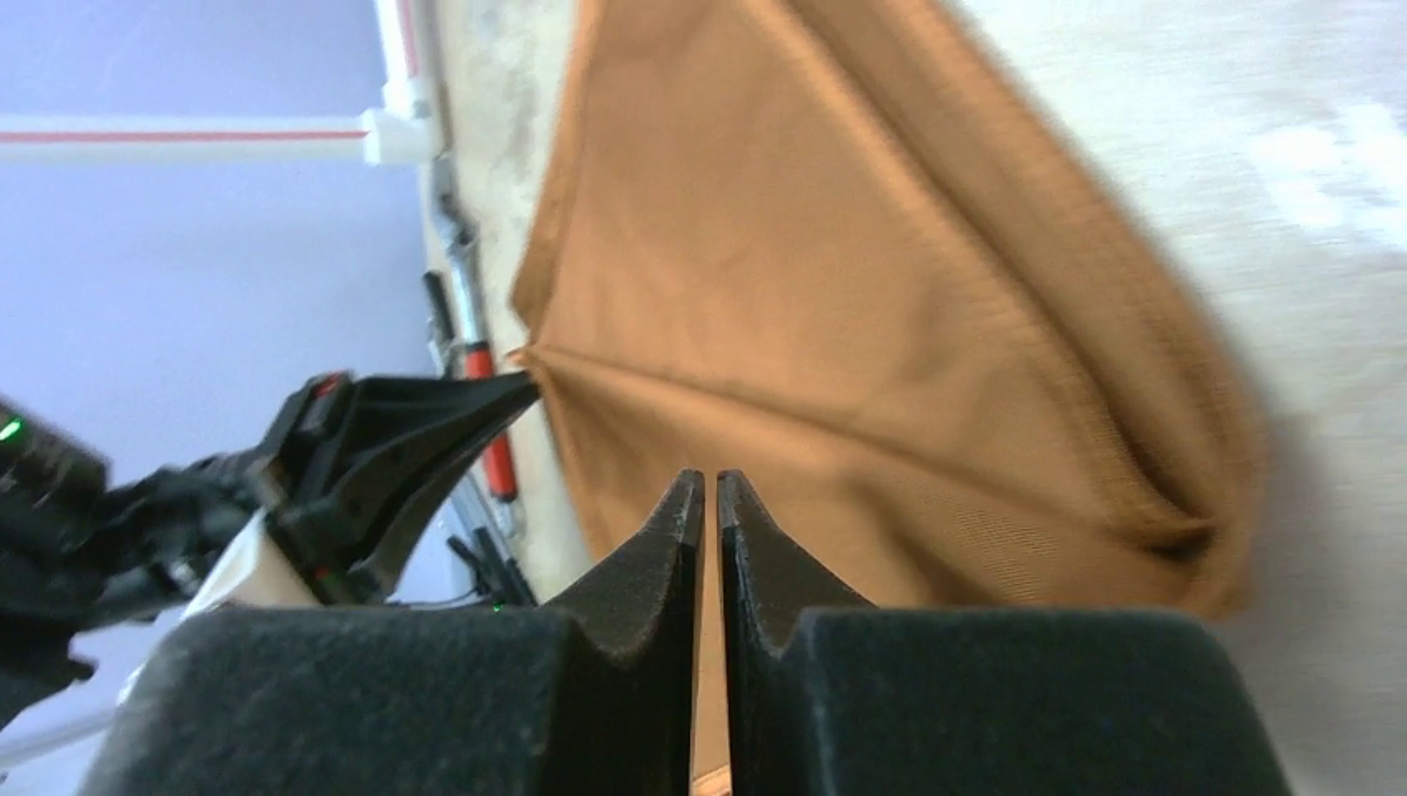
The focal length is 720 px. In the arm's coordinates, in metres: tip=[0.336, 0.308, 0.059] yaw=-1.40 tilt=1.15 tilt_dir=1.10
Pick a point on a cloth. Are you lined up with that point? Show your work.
Cloth: at (847, 302)
Spot straight below the gripper: (858, 449)
Offset right in the picture ≈ -0.008 m
Offset up in the picture ≈ 0.034 m
Picture right, in the arm's axes = (cos(yaw), sin(yaw)) = (cos(-1.40), sin(-1.40)) = (0.170, -0.985)
Picture up, in the arm's axes = (-sin(yaw), cos(yaw)) = (0.985, 0.170)
Move = offset right * picture right + offset up * picture up = -0.008 * (0.170, -0.985) + 0.034 * (0.985, 0.170) = (0.032, 0.014) m
Target = tip + move = (0.336, 0.308) + (0.032, 0.014) = (0.368, 0.322) m
Distance to move = sqrt(0.032^2 + 0.014^2) = 0.035 m
Lined up (within 0.02 m)? 0.035 >= 0.02, so no
